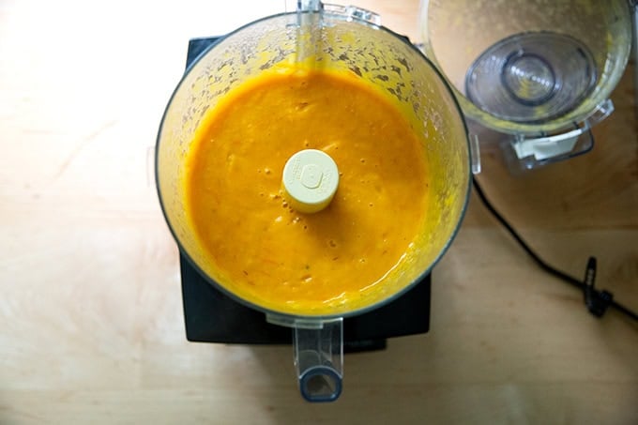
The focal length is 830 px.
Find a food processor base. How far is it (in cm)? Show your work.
Location: (258, 331)
Endpoints: (185, 312), (429, 322)
Size in the image = √((429 − 185)² + (322 − 312)²) = 244 px
Physical size ≈ 19.5 cm
Distance = focal length × physical size / size in the image = 830 × 19.5 / 244 = 66.3 cm
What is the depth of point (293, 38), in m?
0.66
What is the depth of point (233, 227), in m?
0.65
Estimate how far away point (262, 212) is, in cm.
65.6
